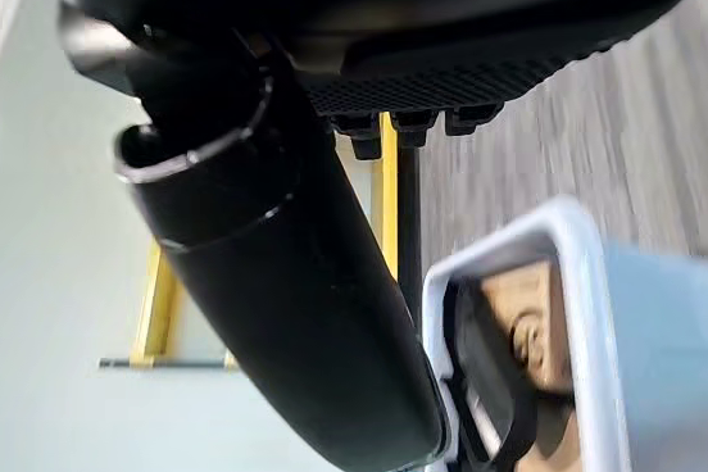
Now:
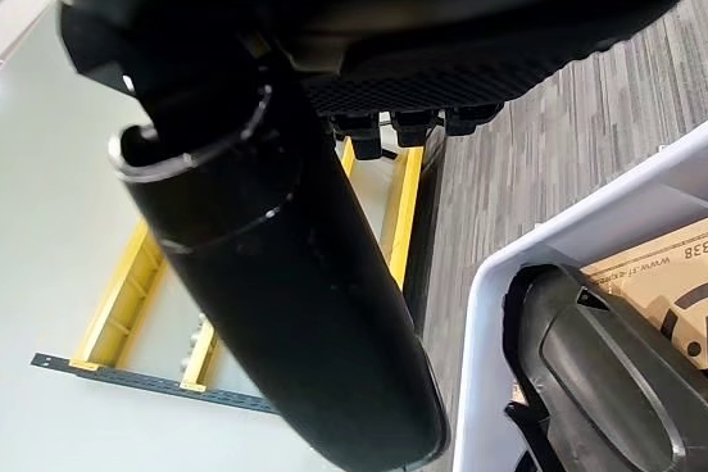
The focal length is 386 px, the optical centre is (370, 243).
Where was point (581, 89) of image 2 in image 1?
hidden
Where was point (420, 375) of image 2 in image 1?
on the gripper
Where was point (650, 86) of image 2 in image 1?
hidden
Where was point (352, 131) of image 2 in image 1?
on the gripper
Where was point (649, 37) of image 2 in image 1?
hidden
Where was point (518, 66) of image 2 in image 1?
on the gripper
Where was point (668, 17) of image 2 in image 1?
out of view
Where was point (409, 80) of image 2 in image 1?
on the gripper
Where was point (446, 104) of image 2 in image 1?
on the gripper
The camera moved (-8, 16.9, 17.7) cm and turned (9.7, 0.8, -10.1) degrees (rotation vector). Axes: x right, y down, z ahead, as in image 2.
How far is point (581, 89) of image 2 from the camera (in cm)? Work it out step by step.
Match in image 1: hidden, so can't triangulate
Depth ≈ 120.1 cm
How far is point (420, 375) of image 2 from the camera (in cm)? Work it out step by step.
Match in image 1: it moves with the camera, so can't triangulate
Depth ≈ 8.0 cm
